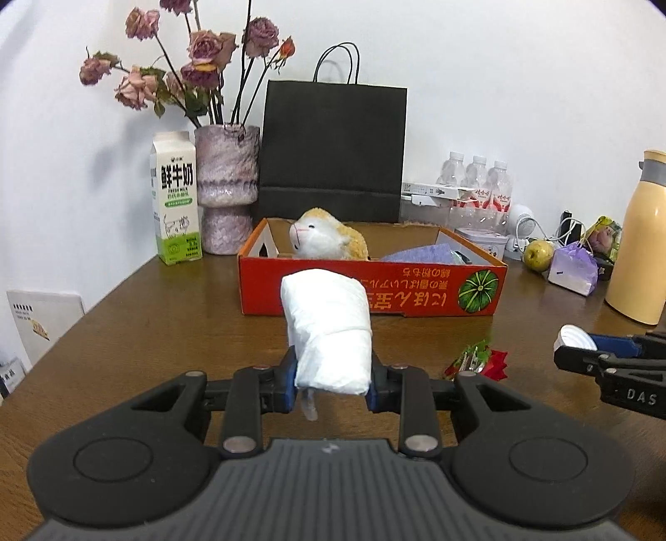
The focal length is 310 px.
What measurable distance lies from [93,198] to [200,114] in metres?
0.395

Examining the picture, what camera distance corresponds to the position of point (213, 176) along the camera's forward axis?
1.610 feet

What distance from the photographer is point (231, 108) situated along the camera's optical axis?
22.17 inches

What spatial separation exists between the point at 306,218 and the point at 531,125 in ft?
2.238

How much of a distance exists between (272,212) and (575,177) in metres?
0.850

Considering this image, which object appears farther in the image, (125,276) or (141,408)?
(125,276)

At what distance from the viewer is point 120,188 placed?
592mm

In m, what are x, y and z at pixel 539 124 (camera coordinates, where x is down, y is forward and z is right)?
(-0.403, 0.608, 0.549)

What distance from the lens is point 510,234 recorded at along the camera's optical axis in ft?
2.191

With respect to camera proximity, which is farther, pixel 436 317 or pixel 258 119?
pixel 258 119

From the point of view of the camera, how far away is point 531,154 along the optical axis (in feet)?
2.093

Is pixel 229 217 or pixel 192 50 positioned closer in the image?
pixel 192 50

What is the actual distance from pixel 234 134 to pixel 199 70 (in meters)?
0.139

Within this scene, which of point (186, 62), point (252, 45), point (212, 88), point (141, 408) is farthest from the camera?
point (186, 62)

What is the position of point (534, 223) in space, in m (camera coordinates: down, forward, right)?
(-0.131, 0.632, 0.495)

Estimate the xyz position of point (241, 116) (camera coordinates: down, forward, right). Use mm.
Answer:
(-339, 572, -189)

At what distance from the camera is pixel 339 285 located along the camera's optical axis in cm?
14.9

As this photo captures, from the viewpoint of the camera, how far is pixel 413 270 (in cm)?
34.0

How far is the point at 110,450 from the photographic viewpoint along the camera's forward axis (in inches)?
1.82

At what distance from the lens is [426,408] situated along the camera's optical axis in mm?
75

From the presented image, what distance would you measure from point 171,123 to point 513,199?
0.840 meters

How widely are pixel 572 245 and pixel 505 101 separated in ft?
1.267

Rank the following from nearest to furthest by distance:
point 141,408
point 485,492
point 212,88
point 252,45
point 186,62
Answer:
1. point 485,492
2. point 141,408
3. point 252,45
4. point 212,88
5. point 186,62
